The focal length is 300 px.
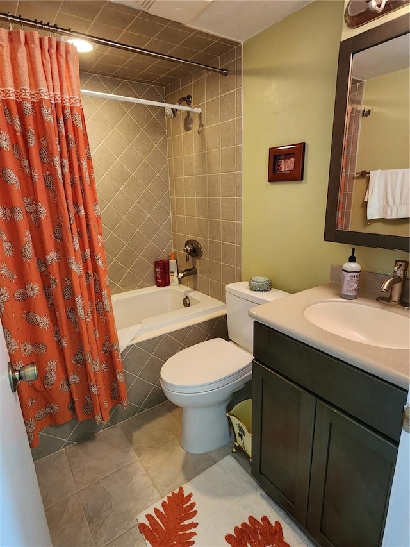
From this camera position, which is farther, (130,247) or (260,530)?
(130,247)

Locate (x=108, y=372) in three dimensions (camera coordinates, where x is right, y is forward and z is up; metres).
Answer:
(-0.54, 1.68, -0.55)

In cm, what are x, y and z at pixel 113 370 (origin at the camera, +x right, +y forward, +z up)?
(-52, 169, -55)

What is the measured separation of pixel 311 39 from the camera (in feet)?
4.53

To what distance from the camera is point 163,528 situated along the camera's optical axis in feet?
4.14

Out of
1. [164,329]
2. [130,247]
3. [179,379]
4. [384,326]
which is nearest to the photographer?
[384,326]

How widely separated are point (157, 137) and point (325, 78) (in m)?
1.51

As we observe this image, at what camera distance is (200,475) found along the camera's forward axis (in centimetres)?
150

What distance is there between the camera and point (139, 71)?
211 centimetres

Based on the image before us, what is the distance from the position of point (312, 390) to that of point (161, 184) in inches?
83.2

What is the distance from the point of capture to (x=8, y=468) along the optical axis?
645 millimetres

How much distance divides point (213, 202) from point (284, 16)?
3.52ft

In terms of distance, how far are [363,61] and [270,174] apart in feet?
2.08

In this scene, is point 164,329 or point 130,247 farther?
point 130,247

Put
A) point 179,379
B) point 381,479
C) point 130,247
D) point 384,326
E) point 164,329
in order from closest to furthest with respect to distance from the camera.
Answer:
point 381,479 < point 384,326 < point 179,379 < point 164,329 < point 130,247

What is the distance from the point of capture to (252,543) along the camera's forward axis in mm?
1194

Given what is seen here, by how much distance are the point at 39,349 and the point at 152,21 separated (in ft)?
5.52

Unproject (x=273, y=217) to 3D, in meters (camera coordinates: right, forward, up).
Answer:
(0.40, 1.74, 0.33)

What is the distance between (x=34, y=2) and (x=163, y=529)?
233cm

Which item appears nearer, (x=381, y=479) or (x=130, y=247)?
(x=381, y=479)

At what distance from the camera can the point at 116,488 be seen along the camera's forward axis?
1.45m

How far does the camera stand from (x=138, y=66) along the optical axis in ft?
6.57

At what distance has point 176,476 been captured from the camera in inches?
59.1
